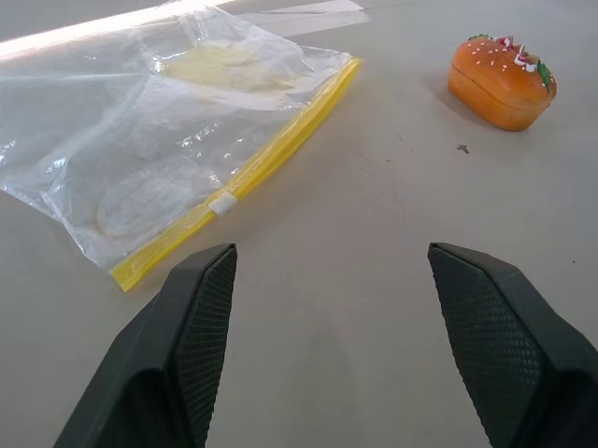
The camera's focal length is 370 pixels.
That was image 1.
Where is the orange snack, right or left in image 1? right
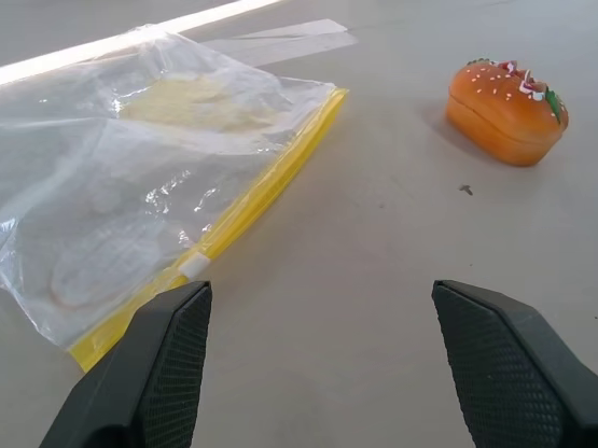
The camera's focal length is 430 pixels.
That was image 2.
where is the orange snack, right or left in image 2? right
